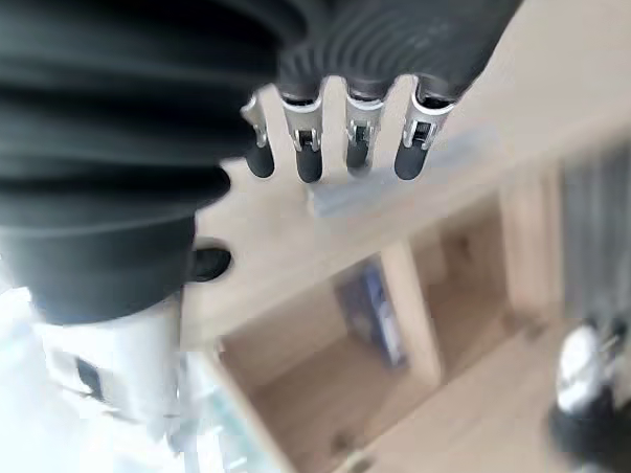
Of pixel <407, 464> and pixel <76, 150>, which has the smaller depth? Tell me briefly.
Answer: Depth-wise, of pixel <407, 464> and pixel <76, 150>, the nearer is pixel <76, 150>.
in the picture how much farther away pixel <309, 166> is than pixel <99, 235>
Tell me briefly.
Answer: The difference in camera distance, pixel <309, 166> minus pixel <99, 235>, is 106 millimeters.
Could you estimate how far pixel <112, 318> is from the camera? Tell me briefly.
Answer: The estimated depth of pixel <112, 318> from the camera is 119 millimeters.
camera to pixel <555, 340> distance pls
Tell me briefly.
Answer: Pixel <555, 340> sits 774 millimeters from the camera.
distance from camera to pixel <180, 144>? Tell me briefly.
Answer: The camera is separated from pixel <180, 144> by 79 millimeters.
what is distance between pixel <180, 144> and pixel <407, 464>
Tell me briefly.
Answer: The distance from pixel <180, 144> to pixel <407, 464> is 701 millimeters.
